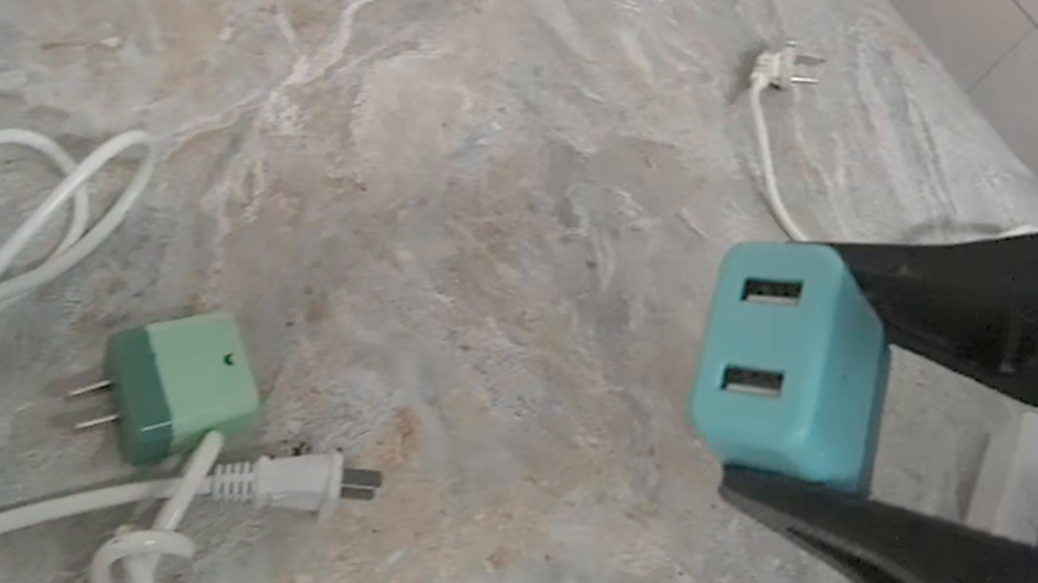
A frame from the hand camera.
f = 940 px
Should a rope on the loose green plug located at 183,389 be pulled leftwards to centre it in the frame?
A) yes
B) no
B)
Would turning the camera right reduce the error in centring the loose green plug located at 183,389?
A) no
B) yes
A)
